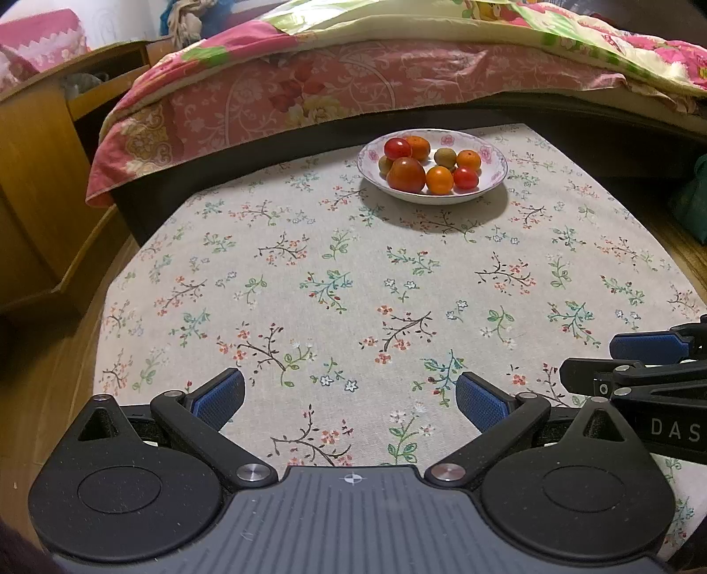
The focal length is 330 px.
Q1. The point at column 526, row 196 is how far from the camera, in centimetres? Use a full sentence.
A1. The point at column 526, row 196 has a depth from the camera of 35.2cm.

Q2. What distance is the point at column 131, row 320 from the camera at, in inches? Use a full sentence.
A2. The distance between the lens and the point at column 131, row 320 is 12.0in.

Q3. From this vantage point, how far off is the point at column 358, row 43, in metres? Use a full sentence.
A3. The range from the camera to the point at column 358, row 43 is 0.385m.

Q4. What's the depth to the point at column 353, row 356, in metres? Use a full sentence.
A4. Looking through the camera, the point at column 353, row 356 is about 0.246m away.

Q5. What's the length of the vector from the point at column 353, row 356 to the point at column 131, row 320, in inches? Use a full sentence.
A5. Going straight from the point at column 353, row 356 to the point at column 131, row 320 covers 9.9in.

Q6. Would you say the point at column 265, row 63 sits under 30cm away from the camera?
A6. No

